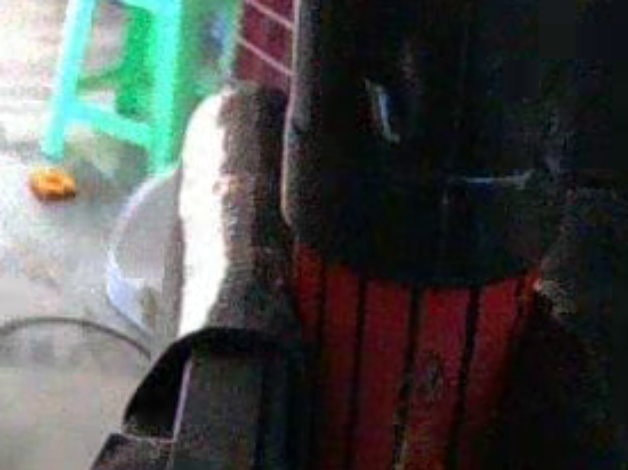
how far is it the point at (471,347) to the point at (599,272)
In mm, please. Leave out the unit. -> 18
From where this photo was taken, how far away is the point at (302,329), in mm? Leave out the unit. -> 77
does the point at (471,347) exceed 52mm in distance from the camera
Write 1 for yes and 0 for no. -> 1
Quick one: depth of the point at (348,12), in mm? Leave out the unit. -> 64
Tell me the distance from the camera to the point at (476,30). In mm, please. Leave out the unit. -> 63
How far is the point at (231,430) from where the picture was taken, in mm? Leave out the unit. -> 68
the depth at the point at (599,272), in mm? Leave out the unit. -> 84
